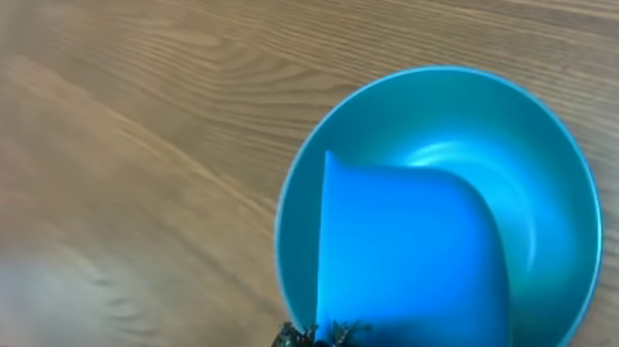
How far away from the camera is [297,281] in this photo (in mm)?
279

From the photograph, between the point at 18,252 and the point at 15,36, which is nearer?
the point at 18,252

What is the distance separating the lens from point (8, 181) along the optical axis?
0.702 meters

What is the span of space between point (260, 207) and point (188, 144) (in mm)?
124

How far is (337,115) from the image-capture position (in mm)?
279

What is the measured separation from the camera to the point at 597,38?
305 millimetres

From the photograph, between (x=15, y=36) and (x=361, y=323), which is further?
(x=15, y=36)

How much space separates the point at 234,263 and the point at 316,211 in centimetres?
15.8

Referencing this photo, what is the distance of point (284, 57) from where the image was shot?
0.457m

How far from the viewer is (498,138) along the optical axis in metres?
0.275

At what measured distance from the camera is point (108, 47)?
63.5 cm

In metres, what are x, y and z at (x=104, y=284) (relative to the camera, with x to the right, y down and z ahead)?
(-0.220, 0.120, 0.527)

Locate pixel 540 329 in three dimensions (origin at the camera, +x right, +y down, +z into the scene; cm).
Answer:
(11.2, 7.6, 23.0)

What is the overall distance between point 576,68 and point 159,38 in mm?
449

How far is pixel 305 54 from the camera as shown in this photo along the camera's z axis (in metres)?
0.444

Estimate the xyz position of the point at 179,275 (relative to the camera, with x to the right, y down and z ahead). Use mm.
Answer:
(-123, 98, 466)

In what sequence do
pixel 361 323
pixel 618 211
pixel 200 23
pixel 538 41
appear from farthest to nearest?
pixel 200 23
pixel 538 41
pixel 618 211
pixel 361 323

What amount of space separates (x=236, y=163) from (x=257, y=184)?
3.6 centimetres

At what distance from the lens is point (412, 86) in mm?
264

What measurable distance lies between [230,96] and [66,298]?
0.997 feet

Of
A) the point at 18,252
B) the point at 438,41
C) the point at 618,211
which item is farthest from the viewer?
the point at 18,252

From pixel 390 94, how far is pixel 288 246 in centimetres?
10.5
